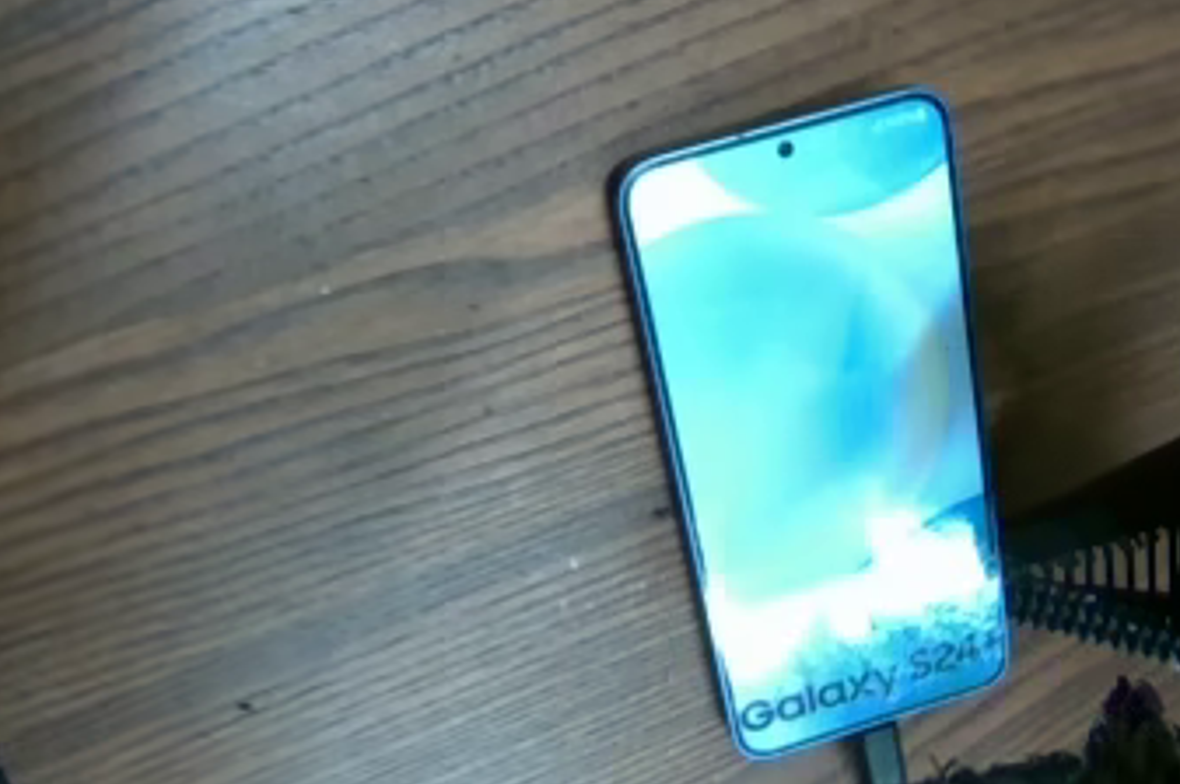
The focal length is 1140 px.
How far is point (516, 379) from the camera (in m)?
0.250
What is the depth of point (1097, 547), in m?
0.274
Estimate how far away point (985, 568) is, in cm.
28.1
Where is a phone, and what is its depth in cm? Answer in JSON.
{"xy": [793, 218], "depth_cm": 25.2}
